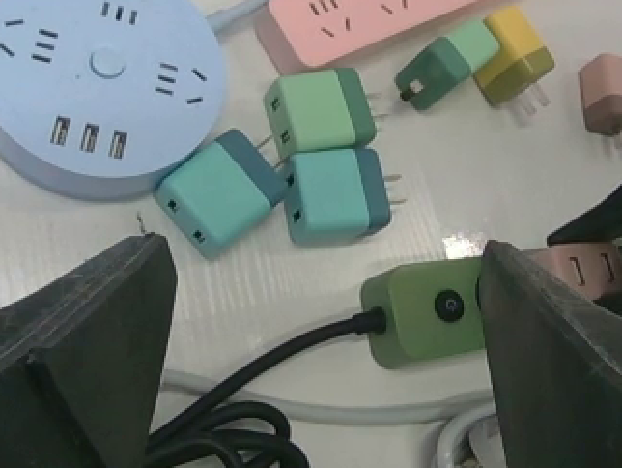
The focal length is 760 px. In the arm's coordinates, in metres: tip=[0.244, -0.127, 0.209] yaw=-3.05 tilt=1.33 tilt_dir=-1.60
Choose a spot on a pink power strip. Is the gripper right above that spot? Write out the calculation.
Pink power strip: pixel (327, 20)
Going straight down, the gripper lands at: (137, 378)
Gap right in the image ≈ 0.072 m
Gap up in the image ≈ 0.182 m
Image right, in the arm's axes = (cos(yaw), sin(yaw)) = (cos(-3.05), sin(-3.05)) = (-0.996, -0.091)
Image up, in the arm's axes = (-sin(yaw), cos(yaw)) = (0.091, -0.996)
Move = gap right × image right + gap up × image up = 0.072 × (-0.996, -0.091) + 0.182 × (0.091, -0.996) = (-0.055, -0.188) m
Target = tip + move = (0.244, -0.127) + (-0.055, -0.188) = (0.189, -0.315) m
Distance to move = √((-0.055)² + (-0.188)²) = 0.196 m
Lined up (within 0.02 m)? 0.196 ≥ 0.02, so no
